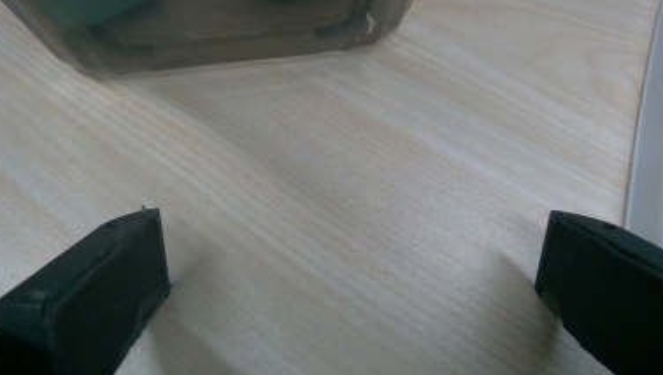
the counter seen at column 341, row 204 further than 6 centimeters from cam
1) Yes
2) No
1
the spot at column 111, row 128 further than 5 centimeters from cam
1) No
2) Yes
2
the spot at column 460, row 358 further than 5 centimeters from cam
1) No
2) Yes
2
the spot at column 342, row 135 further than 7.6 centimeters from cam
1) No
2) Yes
2
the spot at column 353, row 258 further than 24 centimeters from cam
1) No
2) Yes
1
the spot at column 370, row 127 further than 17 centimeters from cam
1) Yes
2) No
2
